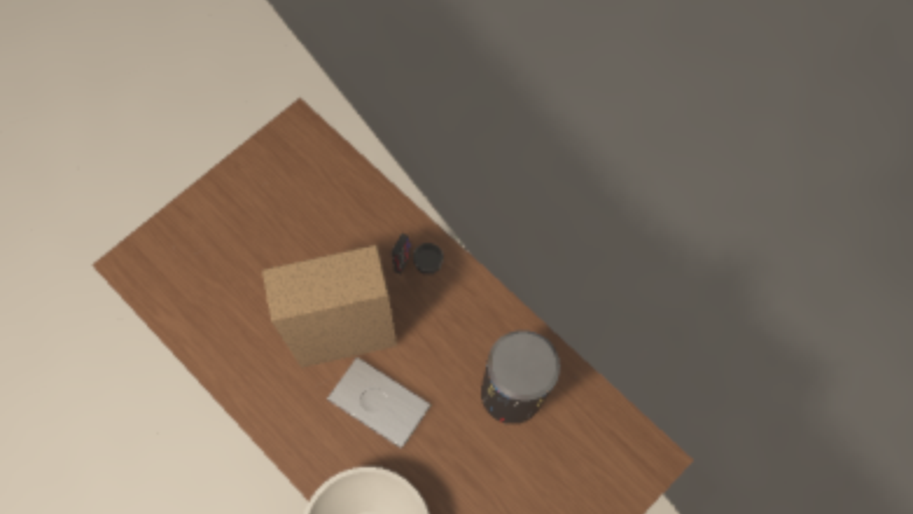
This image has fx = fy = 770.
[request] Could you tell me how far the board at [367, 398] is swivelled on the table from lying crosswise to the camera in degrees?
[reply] 33 degrees
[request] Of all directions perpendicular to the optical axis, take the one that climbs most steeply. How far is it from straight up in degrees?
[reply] 67 degrees
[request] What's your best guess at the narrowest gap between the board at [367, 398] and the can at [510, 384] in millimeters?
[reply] 53 millimeters
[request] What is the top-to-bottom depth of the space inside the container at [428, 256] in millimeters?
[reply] 12 millimeters
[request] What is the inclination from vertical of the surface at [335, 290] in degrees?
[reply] 89 degrees
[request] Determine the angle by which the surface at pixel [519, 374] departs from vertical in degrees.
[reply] 90 degrees
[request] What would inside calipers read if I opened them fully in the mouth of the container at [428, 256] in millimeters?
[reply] 31 millimeters
